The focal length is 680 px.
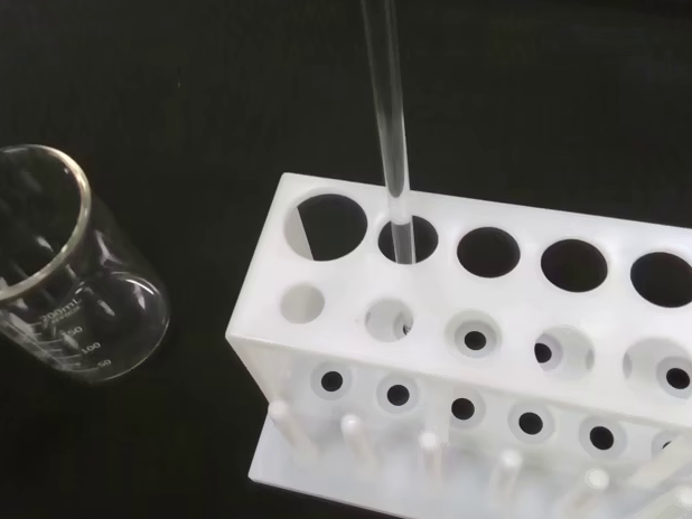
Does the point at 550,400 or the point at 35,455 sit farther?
the point at 35,455

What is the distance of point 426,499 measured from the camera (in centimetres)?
27.8

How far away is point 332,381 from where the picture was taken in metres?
0.31

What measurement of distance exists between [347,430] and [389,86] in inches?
4.48

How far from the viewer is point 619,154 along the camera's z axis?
0.36 m

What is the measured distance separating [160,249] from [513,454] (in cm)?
20.8

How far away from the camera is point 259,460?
294 mm

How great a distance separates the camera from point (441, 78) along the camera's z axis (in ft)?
1.29

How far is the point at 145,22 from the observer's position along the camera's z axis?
440mm

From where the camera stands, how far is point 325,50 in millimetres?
413

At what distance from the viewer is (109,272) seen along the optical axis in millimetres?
275

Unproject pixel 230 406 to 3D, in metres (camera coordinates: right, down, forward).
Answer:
(-0.052, 0.067, 0.309)

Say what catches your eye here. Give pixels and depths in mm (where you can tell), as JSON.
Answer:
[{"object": "rod", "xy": [387, 129], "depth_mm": 206}, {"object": "rack", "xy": [480, 362], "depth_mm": 218}, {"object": "empty glass beaker", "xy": [56, 274]}]

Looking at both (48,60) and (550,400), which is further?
(48,60)

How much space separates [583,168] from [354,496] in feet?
0.66

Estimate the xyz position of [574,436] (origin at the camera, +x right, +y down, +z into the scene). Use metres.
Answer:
(0.094, 0.073, 0.283)

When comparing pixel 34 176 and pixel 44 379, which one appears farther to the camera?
pixel 44 379

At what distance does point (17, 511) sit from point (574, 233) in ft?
0.84
